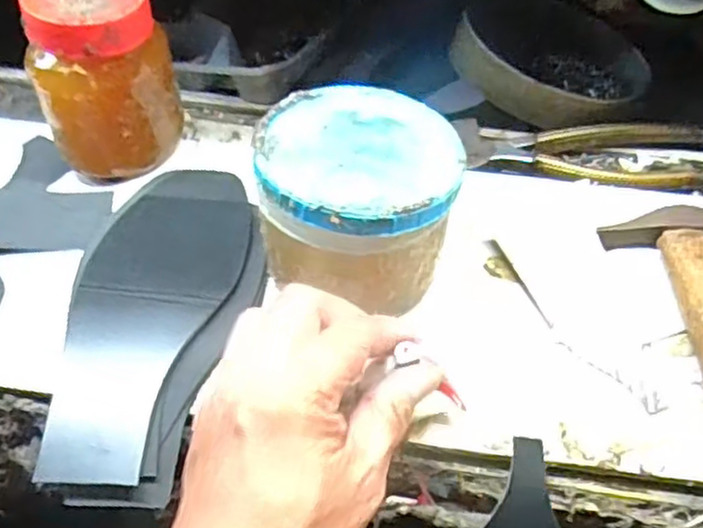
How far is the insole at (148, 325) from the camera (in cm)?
37.2
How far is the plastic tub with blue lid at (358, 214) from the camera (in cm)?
36.9
